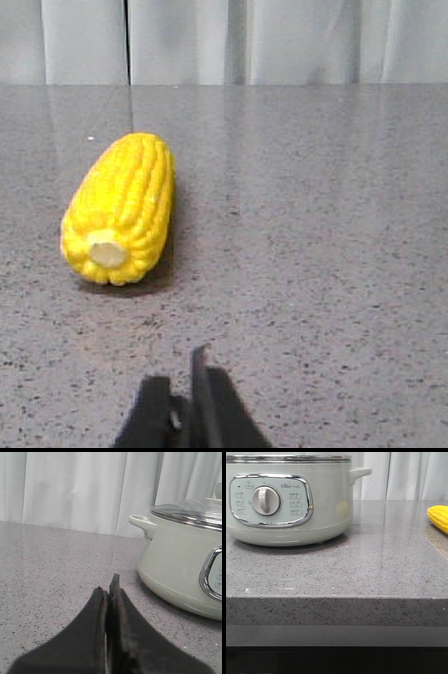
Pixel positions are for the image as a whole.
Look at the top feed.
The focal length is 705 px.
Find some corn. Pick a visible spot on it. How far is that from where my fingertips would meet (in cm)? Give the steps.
Where the fingertips would meet: pixel (191, 427), depth ≈ 11.7 cm
Corn: pixel (118, 207), depth ≈ 32.9 cm
Forward = object depth − fingertip depth = 32.9 − 11.7 = 21.2 cm
Right of the fingertips ≈ -2.9 cm
Down from the fingertips ≈ -4.4 cm
Total distance = √(forward² + right² + down²) = √(21.2² + (-2.9)² + (-4.4)²) = 21.8 cm
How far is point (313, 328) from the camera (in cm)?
31.1
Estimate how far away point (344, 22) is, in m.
0.725
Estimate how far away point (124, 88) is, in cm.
75.0
